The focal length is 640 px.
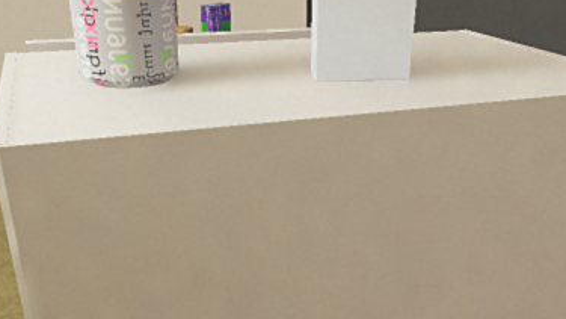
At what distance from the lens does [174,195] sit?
355mm

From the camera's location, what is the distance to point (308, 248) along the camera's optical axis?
15.56 inches

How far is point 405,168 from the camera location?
0.400m

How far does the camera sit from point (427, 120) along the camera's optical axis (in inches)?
15.50

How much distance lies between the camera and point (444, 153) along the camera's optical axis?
0.406 metres

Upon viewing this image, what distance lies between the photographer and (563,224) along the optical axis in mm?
461

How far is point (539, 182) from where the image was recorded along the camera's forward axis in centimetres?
44.0

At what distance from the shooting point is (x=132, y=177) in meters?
0.344

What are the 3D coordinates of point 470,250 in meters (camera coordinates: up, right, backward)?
(-0.063, 0.130, -0.440)

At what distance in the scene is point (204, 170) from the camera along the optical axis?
1.168 ft
